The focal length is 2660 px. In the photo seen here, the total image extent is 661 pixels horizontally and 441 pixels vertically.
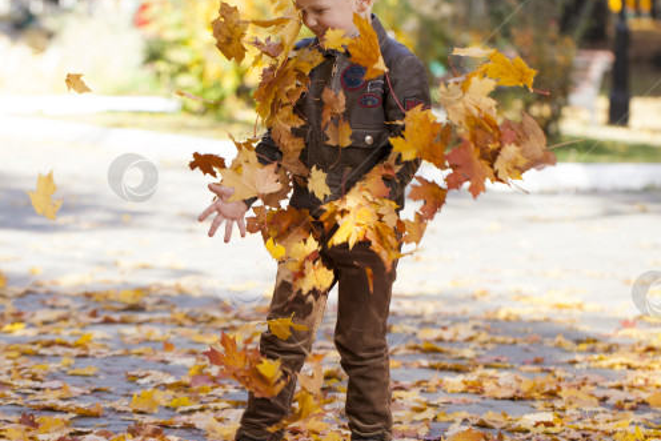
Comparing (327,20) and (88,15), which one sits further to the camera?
(88,15)

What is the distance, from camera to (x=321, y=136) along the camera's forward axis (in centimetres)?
844

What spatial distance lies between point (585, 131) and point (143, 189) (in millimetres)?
27940

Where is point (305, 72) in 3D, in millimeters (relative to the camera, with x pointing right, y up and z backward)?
(-77, 465, -8364)

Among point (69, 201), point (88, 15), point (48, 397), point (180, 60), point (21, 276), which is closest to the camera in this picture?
point (48, 397)

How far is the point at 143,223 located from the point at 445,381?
445 inches

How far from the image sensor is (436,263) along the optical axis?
65.7 feet

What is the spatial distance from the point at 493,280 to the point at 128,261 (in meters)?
2.77

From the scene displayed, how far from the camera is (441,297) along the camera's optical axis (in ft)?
56.2

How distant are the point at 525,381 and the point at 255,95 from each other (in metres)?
4.21

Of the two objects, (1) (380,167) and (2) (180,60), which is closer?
(1) (380,167)

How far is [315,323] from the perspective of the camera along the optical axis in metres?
8.63

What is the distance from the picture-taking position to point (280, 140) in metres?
8.42

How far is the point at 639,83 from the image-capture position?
204 ft

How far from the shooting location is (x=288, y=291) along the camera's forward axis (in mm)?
8571

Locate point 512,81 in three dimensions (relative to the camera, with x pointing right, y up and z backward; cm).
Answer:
(55, 42, -800)

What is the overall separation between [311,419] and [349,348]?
4.85 feet

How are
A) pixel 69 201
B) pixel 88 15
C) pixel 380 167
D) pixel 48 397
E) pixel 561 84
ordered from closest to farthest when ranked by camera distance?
pixel 380 167
pixel 48 397
pixel 69 201
pixel 561 84
pixel 88 15

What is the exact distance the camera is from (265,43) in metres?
8.43

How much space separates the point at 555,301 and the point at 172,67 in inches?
1070

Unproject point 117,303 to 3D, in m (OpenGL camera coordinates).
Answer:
(-1.29, -0.50, -16.20)

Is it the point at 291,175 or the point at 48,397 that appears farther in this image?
the point at 48,397

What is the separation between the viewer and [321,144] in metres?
8.45
